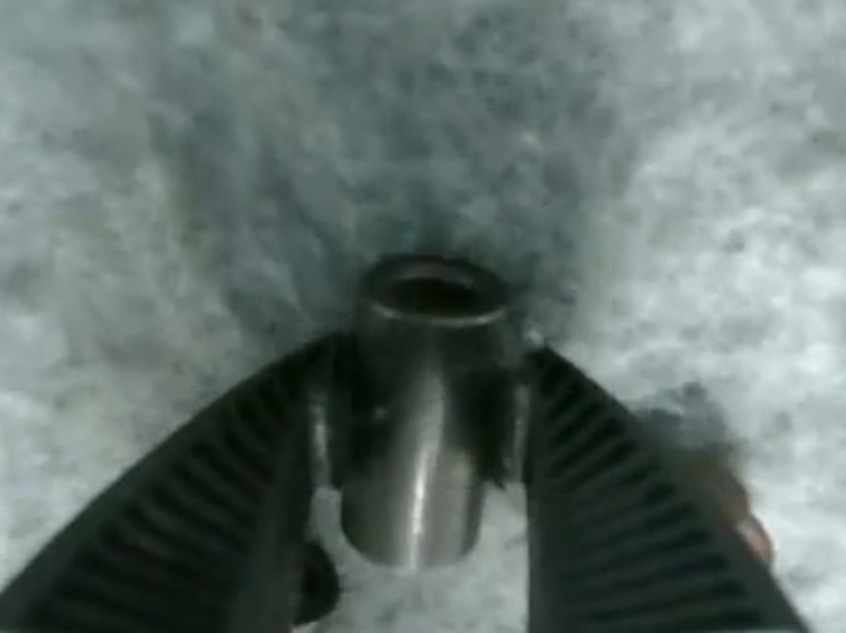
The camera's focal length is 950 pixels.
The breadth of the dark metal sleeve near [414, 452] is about 1.8cm.
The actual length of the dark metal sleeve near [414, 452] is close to 3.6cm.
